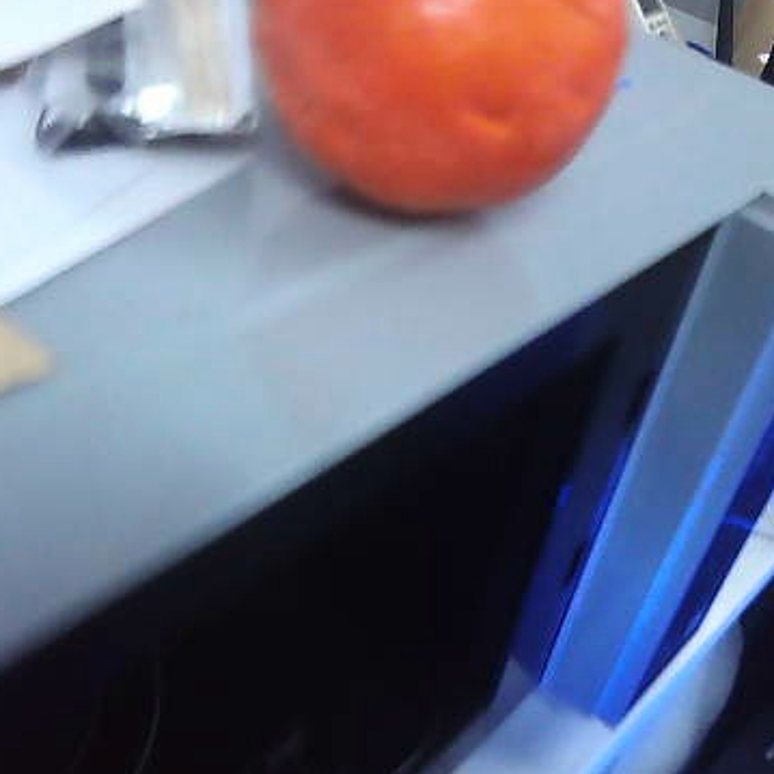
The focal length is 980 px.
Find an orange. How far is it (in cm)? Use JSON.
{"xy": [440, 37], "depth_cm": 17.1}
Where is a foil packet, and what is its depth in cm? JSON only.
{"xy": [145, 22], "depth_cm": 25.0}
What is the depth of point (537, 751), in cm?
40.0
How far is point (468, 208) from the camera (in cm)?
20.3
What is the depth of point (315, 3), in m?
0.178
